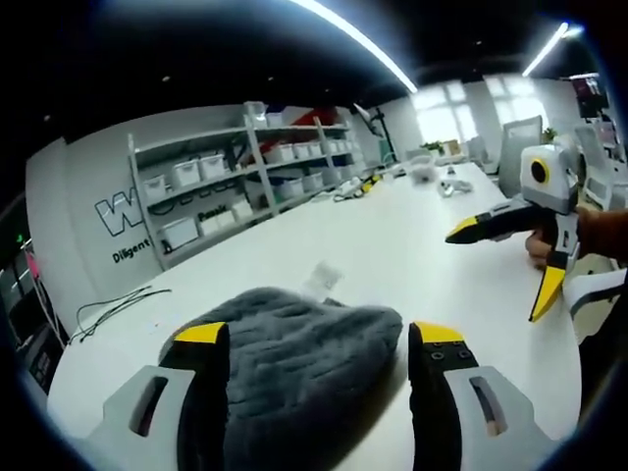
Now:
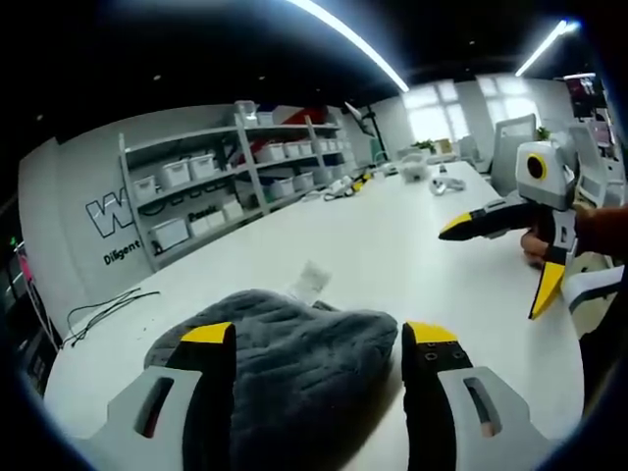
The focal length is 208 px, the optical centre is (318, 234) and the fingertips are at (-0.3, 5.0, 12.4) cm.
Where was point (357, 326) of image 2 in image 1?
[365, 321]
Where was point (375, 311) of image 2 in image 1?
[381, 306]
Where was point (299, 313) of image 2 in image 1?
[310, 309]
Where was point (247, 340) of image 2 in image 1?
[262, 334]
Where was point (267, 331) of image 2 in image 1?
[280, 325]
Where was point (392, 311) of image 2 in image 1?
[398, 308]
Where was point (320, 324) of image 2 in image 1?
[330, 319]
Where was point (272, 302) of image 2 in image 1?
[285, 299]
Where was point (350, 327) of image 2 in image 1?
[358, 321]
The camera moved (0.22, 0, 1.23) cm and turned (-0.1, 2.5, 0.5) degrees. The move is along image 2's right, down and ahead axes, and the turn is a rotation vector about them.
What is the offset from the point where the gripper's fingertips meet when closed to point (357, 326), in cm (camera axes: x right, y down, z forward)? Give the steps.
Match in image 1: (365, 321)
Lens distortion: small
Corrected for the turn = (365, 321) rotated by (0.1, -2.5, -0.5) degrees = (356, 319)
Shift in y = 319 - 326 = -7 px, too small to triangulate
Depth ≈ 13.3 cm
Right of the camera ≈ 2.8 cm
Down from the camera ≈ 6.3 cm
Offset = (right, down, depth) - fingertips = (2.8, 6.3, 13.3) - (-0.3, 5.0, 12.4) = (3.1, 1.3, 0.9) cm
Between the fingers? maybe
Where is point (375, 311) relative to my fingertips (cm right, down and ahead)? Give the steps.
Match in image 1: (381, 306)
Lens distortion: small
Corrected for the turn = (381, 306) rotated by (0.1, -2.5, -0.5) degrees = (372, 304)
Shift in y = 304 - 311 = -7 px, too small to triangulate
Depth ≈ 14.6 cm
Right of the camera ≈ 4.3 cm
Down from the camera ≈ 5.8 cm
Offset = (right, down, depth) - fingertips = (4.3, 5.8, 14.6) - (-0.3, 5.0, 12.4) = (4.6, 0.8, 2.2) cm
Between the fingers? no
